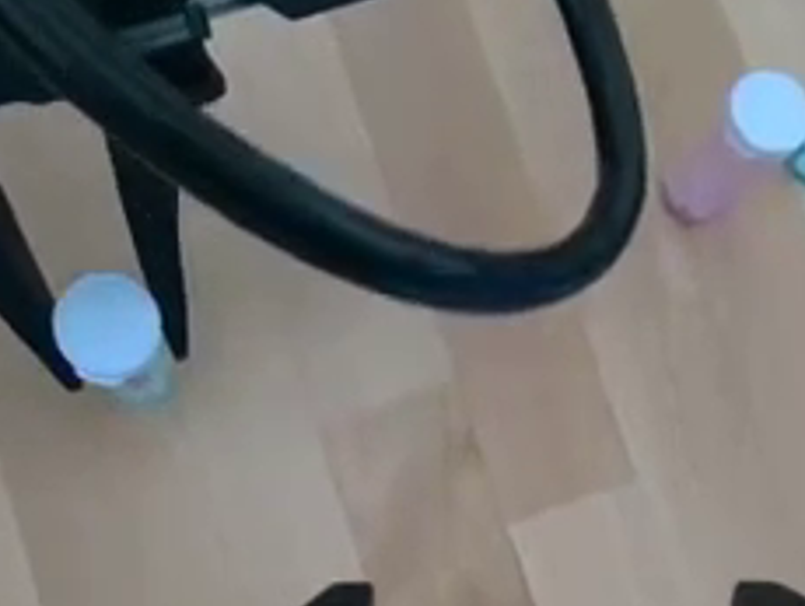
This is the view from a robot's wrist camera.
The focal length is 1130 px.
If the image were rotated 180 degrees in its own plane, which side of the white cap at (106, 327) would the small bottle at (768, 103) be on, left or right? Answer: left
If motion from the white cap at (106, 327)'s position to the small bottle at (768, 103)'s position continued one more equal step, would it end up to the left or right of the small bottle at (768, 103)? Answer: right
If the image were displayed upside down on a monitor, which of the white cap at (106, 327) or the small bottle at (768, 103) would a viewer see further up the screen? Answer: the white cap
